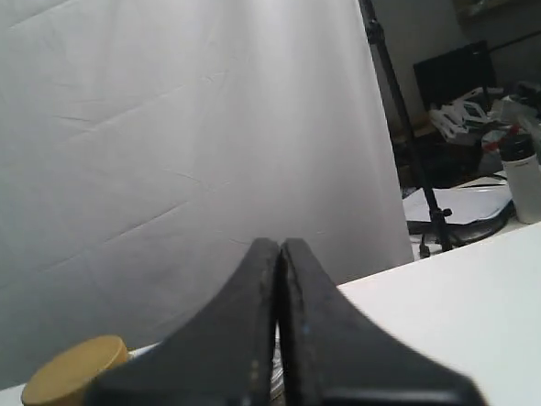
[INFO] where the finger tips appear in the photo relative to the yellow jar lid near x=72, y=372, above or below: above
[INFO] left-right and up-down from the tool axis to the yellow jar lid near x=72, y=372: left by 18 centimetres, down by 25 centimetres
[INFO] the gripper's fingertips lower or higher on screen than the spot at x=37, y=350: higher
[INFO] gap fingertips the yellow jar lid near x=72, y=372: 39 centimetres
